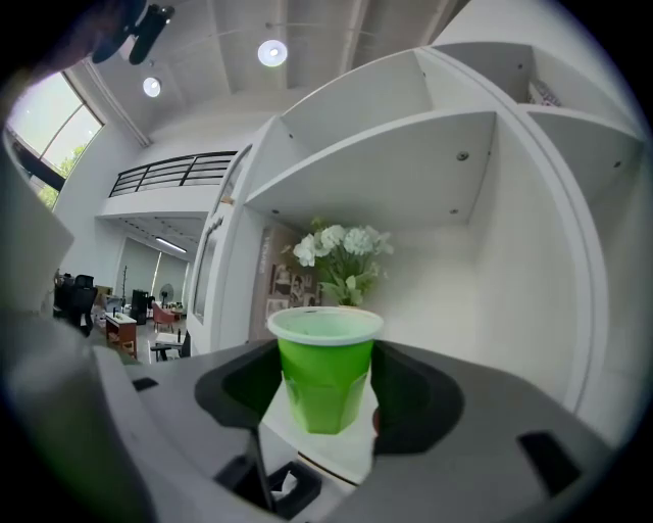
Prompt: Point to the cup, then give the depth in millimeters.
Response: column 323, row 367, 67 mm

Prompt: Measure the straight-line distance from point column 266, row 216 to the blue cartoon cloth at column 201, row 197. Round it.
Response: not found

